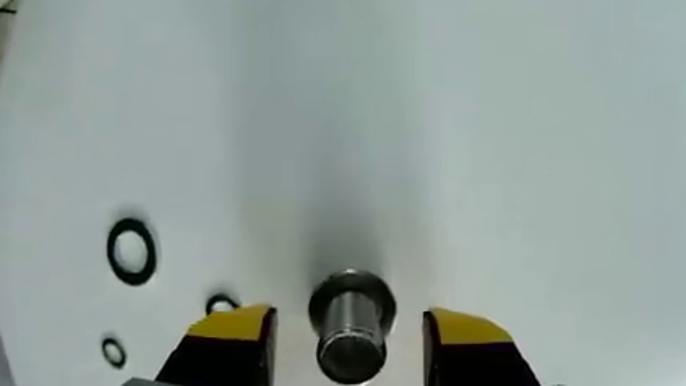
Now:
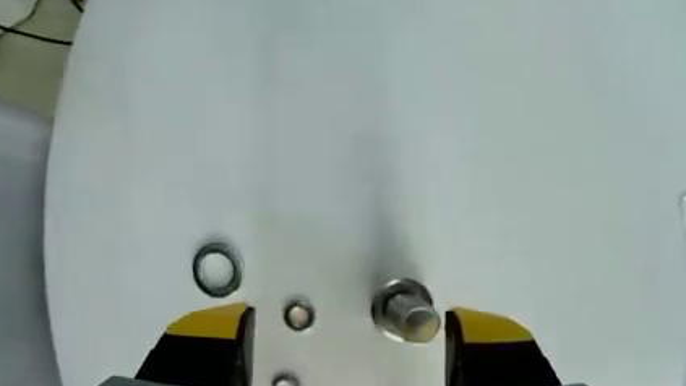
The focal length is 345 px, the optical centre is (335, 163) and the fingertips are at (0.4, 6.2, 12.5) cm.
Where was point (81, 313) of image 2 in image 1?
[26, 302]
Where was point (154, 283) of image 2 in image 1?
[87, 264]
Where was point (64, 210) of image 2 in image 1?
[2, 189]
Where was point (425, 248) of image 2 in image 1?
[403, 233]
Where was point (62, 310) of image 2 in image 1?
[7, 298]
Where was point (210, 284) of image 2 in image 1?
[126, 266]
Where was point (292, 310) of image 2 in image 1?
[217, 303]
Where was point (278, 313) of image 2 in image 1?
[204, 308]
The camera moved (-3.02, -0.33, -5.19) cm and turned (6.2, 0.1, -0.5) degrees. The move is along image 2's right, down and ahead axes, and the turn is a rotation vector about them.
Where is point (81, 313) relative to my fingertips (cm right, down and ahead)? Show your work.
In image 1: (26, 302)
Lens distortion: too large to triangulate
Depth: about 19.3 cm
Right of the camera: about -19.5 cm
Down from the camera: about 11.6 cm
Offset = (right, down, depth) - fingertips = (-19.5, 11.6, 19.3) - (0.4, 6.2, 12.5) = (-19.9, 5.4, 6.8) cm
If I closed now, would that point be between the fingertips? no
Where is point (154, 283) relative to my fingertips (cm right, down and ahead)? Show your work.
In image 1: (87, 264)
Lens distortion: too large to triangulate
Depth: about 20.0 cm
Right of the camera: about -12.2 cm
Down from the camera: about 8.1 cm
Offset = (right, down, depth) - fingertips = (-12.2, 8.1, 20.0) - (0.4, 6.2, 12.5) = (-12.6, 1.9, 7.5) cm
If I closed now, would that point be between the fingertips? no
